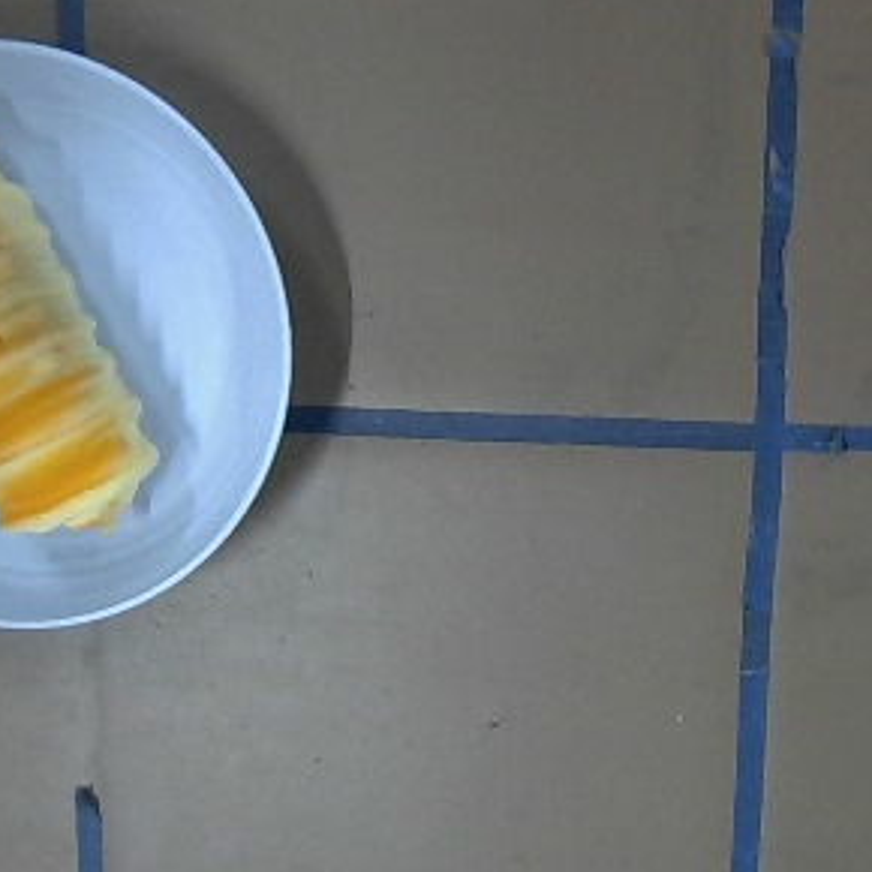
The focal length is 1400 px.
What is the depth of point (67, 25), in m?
0.48
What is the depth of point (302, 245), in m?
0.49
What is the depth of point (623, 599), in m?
0.50
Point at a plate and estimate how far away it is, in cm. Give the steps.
Location: (163, 248)
Opposite edges: (7, 43), (7, 626)
Size in the image = 626 - 43 = 583 px
Actual size ≈ 19.9 cm
Depth = focal length * actual size / size in the image = 1400 * 19.9 / 583 = 47.8 cm
